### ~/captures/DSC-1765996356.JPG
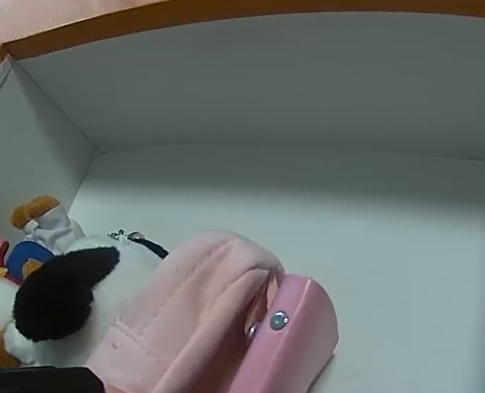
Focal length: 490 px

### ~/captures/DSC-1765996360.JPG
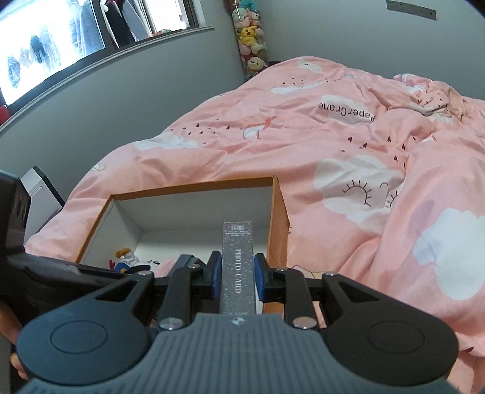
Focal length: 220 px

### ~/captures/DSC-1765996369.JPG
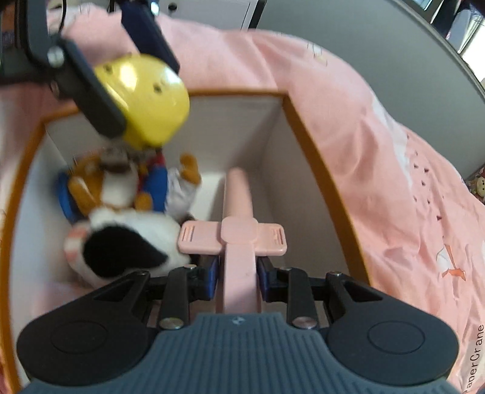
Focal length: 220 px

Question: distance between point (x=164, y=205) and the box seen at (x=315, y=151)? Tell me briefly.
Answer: Looks like 12.2 cm.

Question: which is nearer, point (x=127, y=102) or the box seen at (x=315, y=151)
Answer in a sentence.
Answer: It's point (x=127, y=102).

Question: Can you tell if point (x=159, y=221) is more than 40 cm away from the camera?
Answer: nope

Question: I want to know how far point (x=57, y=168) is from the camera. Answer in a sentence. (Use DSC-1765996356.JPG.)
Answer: The depth is 32.2 cm.

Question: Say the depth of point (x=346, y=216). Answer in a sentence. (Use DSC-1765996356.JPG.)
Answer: It's about 25.9 cm away.

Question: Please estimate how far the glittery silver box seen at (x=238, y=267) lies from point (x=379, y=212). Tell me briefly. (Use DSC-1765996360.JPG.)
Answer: Somewhere around 30.1 cm.

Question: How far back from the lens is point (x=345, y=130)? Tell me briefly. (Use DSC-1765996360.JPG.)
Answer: Depth: 52.4 cm.

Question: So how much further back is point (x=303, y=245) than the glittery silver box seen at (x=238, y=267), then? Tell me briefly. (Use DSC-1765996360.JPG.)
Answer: 19.9 cm farther.

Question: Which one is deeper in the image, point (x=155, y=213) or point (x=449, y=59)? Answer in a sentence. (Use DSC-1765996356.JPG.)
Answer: Point (x=155, y=213) is the farther one.

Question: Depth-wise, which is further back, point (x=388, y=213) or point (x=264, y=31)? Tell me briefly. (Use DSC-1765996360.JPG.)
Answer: Point (x=264, y=31), I'd say.

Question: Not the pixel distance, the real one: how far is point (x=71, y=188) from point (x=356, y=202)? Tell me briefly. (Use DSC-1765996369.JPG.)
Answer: Roughly 31.6 cm.

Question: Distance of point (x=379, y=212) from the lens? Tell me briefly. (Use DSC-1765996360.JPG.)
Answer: Looks like 32.2 cm.

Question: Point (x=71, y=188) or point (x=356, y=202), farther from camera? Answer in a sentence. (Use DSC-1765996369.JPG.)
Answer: My answer is point (x=356, y=202).

